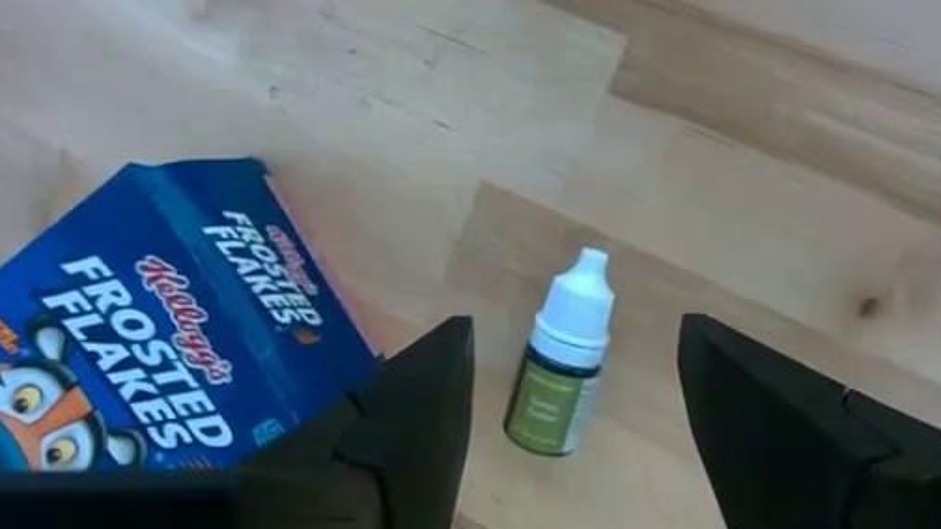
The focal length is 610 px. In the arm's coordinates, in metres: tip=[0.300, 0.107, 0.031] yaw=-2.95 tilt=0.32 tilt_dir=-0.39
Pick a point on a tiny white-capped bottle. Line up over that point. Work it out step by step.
Tiny white-capped bottle: at (549, 408)
Spot straight below the gripper: (616, 300)
Offset right in the image ≈ -0.013 m
Offset up in the image ≈ -0.024 m
Image right, in the arm's axes = (cos(yaw), sin(yaw)) = (cos(-2.95), sin(-2.95)) = (-0.982, -0.190)
Image up, in the arm's axes = (-sin(yaw), cos(yaw)) = (0.190, -0.982)
Move = offset right * image right + offset up * image up = -0.013 * (-0.982, -0.190) + (-0.024) * (0.190, -0.982) = (0.008, 0.026) m
New position = tip + move = (0.300, 0.107) + (0.008, 0.026) = (0.308, 0.133) m
Distance to move = sqrt(0.008^2 + 0.026^2) = 0.027 m
Already lined up (within 0.02 m)? 0.027 >= 0.02, so no
